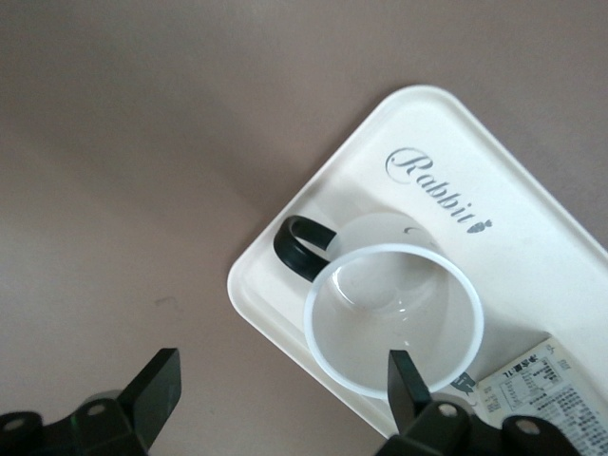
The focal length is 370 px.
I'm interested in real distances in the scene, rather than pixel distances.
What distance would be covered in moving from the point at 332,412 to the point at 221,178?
224 millimetres

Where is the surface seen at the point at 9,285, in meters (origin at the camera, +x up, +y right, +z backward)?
(-0.048, -0.269, -0.329)

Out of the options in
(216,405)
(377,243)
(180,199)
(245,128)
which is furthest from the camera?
(216,405)

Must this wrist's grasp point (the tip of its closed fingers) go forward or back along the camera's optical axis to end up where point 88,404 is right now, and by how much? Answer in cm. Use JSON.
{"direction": "back", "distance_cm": 5.7}

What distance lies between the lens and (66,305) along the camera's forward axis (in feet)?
1.075

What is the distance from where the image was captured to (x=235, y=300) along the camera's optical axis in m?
0.291

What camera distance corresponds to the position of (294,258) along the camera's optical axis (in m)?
0.209

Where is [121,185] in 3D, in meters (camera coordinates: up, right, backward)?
(0.036, -0.146, -0.287)

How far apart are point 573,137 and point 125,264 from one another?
345 millimetres

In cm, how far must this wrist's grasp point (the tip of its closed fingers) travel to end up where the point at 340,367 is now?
6.4

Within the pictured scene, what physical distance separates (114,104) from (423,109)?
22.0 centimetres

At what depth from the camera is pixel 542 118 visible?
23.6 cm

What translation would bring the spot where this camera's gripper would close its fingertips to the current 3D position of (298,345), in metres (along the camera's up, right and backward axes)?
(-0.032, 0.003, -0.142)

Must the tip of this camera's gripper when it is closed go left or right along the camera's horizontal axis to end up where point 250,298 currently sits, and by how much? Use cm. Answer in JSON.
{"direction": "left", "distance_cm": 3.6}

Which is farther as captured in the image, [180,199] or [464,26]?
[180,199]

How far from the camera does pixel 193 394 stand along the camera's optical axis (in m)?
0.339

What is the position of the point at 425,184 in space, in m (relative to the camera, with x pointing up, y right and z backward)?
(0.033, 0.082, -0.255)

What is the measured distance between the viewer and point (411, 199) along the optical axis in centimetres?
25.9

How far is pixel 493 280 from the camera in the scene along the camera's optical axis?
27.1 cm

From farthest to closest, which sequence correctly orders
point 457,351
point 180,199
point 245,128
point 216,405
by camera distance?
point 216,405
point 180,199
point 245,128
point 457,351

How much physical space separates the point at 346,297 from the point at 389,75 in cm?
16.3

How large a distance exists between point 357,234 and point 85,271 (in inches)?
9.51

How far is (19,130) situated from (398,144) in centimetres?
28.9

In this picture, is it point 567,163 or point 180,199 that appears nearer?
point 567,163

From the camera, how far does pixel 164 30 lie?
0.250 m

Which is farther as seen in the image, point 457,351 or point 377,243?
point 457,351

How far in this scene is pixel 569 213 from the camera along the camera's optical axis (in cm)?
25.1
